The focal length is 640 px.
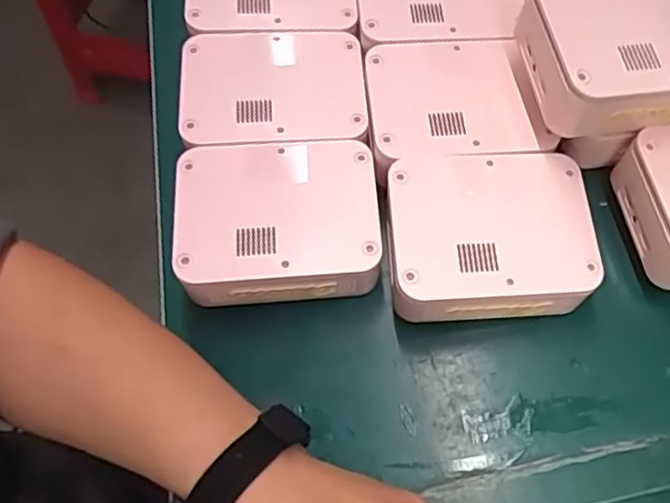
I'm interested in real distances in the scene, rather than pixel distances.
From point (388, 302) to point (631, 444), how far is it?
17.7 cm

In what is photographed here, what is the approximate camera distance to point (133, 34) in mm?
1217

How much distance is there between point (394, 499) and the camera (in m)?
0.324

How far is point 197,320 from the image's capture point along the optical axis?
0.437 m

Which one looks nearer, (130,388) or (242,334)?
(130,388)

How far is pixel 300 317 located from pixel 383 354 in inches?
2.47

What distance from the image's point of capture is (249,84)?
1.497 ft

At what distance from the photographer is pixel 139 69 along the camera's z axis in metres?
1.366

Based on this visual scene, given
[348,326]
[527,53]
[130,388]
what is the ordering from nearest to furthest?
1. [130,388]
2. [527,53]
3. [348,326]

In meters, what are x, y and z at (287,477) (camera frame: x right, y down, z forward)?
(-0.022, 0.108, 0.318)

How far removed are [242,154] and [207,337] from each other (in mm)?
122

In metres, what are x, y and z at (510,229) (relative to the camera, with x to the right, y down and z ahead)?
(0.108, -0.014, 0.385)

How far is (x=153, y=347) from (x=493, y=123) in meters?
0.251

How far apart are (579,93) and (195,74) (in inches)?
10.45

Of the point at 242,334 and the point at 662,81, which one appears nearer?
the point at 662,81

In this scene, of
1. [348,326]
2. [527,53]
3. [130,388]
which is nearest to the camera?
[130,388]

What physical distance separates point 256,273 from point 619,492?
0.253 meters

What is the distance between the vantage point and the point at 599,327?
408 millimetres

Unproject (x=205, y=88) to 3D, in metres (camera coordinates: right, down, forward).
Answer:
(-0.088, -0.113, 0.458)

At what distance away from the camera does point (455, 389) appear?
0.406 meters

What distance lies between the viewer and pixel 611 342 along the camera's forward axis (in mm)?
403

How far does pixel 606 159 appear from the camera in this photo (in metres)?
0.431

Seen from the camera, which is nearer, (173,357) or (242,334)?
(173,357)
